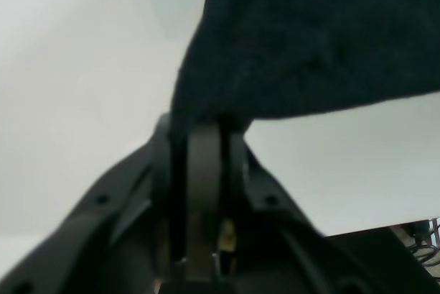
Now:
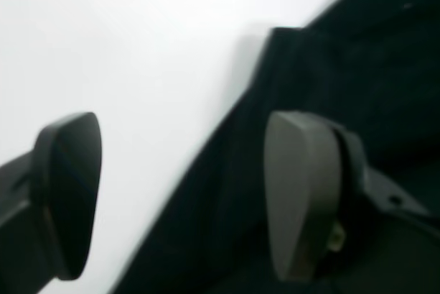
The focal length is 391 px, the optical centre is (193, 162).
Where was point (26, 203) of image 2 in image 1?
on the gripper
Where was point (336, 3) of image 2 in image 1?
out of view
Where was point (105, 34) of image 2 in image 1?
out of view
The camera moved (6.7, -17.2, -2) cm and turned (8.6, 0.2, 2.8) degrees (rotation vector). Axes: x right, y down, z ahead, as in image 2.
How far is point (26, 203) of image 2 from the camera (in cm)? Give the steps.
In image 1: it moves with the camera, so can't triangulate
Estimated depth ~ 8.0 cm
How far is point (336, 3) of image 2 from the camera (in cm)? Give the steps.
In image 1: out of view, so can't triangulate
Estimated depth ~ 20.3 cm
